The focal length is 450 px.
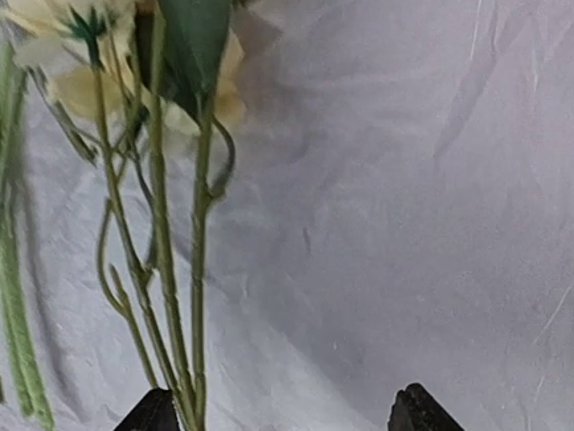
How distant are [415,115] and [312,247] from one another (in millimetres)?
56

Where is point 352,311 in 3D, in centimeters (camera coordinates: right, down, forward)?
(2.1, 3.1, 14.2)

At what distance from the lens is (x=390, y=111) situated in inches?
5.74

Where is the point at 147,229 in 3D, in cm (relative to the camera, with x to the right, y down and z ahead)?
(-4.9, 0.5, 15.4)

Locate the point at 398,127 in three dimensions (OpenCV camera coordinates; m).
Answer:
(0.037, -0.029, 0.145)

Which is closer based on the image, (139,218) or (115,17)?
(115,17)

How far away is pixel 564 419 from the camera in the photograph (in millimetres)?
133

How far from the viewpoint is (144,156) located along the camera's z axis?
153 millimetres

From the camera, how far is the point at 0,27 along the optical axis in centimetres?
17.0

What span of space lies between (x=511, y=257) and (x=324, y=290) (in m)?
0.06

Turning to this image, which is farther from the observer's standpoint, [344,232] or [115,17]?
[344,232]

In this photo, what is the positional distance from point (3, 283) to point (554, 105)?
0.737ft

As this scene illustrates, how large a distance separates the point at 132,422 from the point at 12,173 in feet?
0.45

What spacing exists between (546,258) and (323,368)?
0.09 metres

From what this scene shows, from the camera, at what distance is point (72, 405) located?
164 millimetres

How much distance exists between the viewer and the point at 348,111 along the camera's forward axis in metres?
0.15

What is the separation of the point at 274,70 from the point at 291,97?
0.040 feet

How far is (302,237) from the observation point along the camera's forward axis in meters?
0.14

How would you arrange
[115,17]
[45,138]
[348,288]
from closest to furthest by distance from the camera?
[115,17]
[348,288]
[45,138]

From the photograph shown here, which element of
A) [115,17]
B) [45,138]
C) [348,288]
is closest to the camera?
[115,17]

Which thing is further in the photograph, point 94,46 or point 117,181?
point 117,181

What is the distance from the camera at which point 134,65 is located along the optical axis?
13.1cm

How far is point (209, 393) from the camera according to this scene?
5.87 inches
